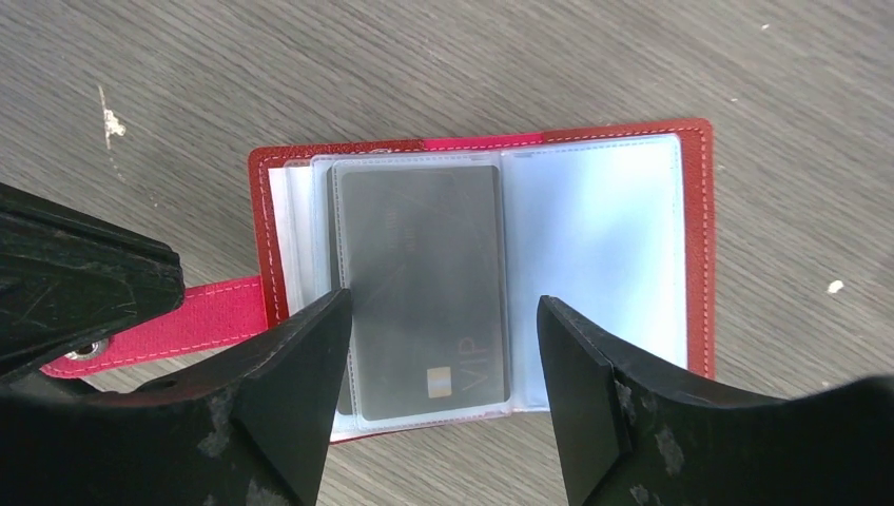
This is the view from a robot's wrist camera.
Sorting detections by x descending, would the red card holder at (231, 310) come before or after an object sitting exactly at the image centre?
after
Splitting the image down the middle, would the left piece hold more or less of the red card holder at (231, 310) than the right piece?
more
